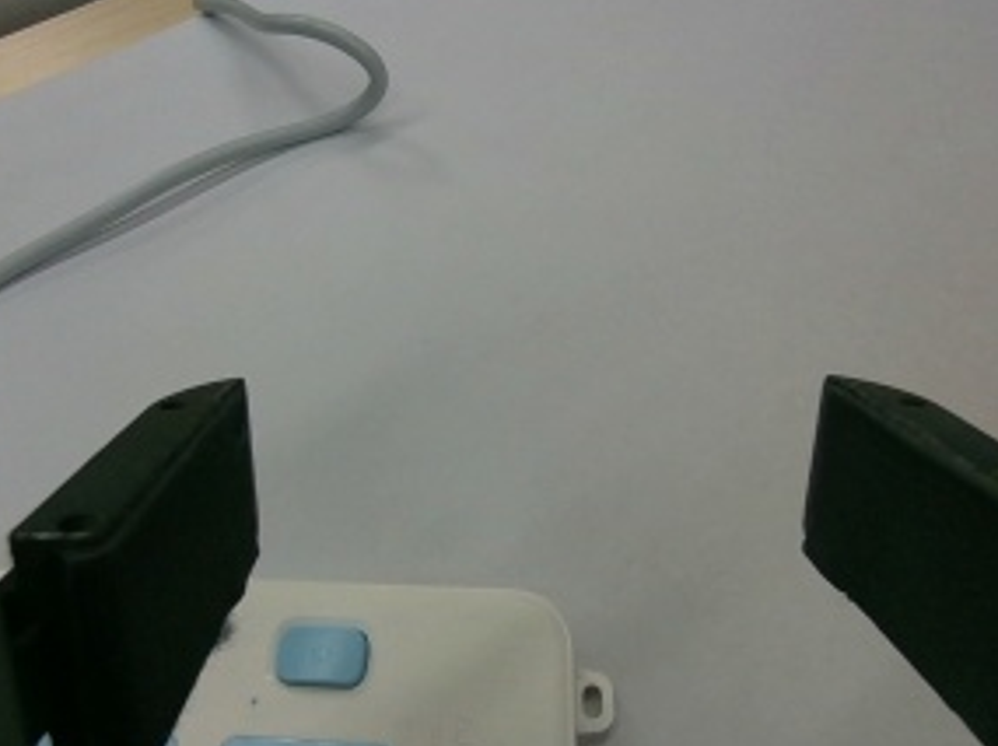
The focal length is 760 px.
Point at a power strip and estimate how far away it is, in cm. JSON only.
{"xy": [376, 688], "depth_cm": 15.0}
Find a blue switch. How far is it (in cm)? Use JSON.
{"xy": [320, 649], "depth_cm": 15.2}
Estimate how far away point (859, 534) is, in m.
0.089
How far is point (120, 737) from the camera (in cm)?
6.9
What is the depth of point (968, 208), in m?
0.255
